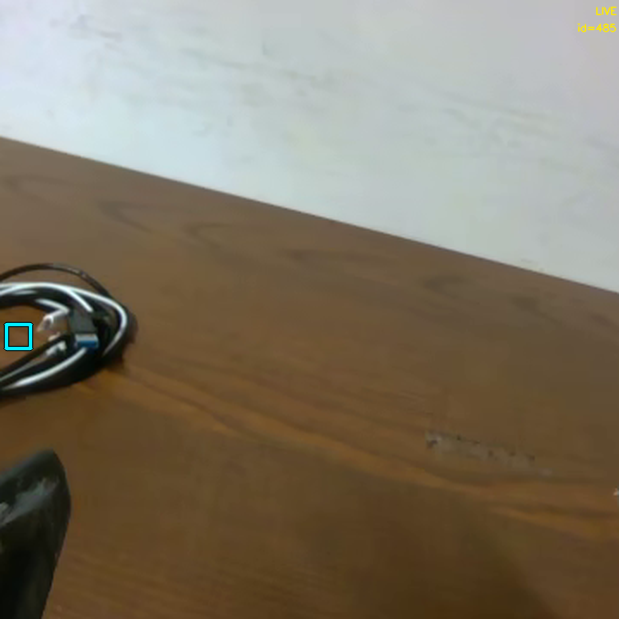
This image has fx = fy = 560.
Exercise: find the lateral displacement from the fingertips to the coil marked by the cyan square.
left 0.214 m
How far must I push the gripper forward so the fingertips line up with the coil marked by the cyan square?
0.255 m
